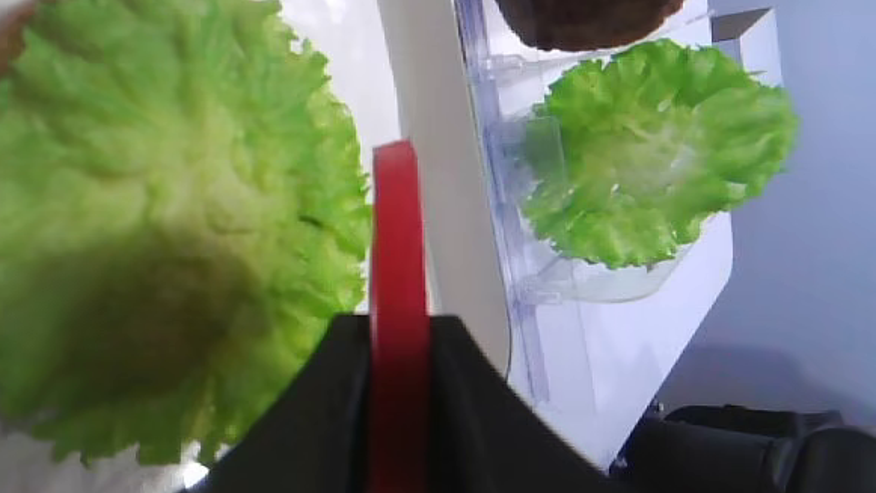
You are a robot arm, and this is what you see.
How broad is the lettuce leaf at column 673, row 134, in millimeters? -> 108
